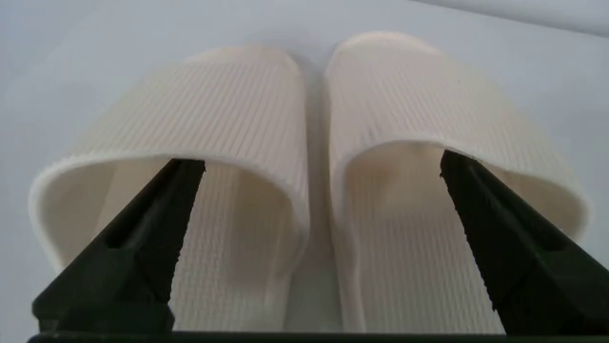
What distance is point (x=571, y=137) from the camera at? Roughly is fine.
24 cm.
